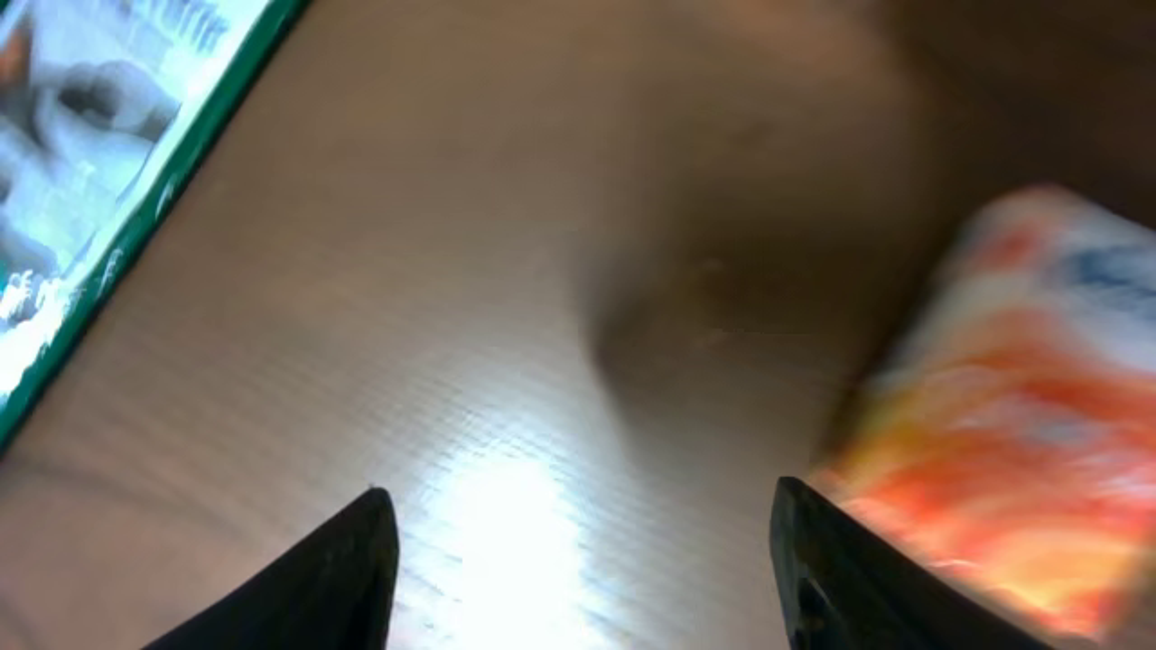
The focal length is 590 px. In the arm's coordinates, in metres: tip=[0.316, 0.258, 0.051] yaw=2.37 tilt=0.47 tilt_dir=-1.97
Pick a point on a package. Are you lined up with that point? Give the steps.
Package: pixel (994, 470)
Going straight down, the gripper lands at: (615, 456)
Gap right in the image ≈ 0.078 m
Gap up in the image ≈ 0.006 m (measured parallel to the ground, though from here the point appears below the landing spot)
Image right, in the arm's axes = (cos(yaw), sin(yaw)) = (cos(2.37), sin(2.37)) = (-0.717, 0.697)
Image up, in the arm's axes = (-sin(yaw), cos(yaw)) = (-0.697, -0.717)
Move = gap right × image right + gap up × image up = 0.078 × (-0.717, 0.697) + 0.006 × (-0.697, -0.717) = (-0.060, 0.050) m
New position = tip + move = (0.316, 0.258) + (-0.060, 0.050) = (0.256, 0.308) m
Length of the move = √((-0.060)² + 0.050²) = 0.078 m
Lined up (within 0.02 m)? 0.078 ≥ 0.02, so no
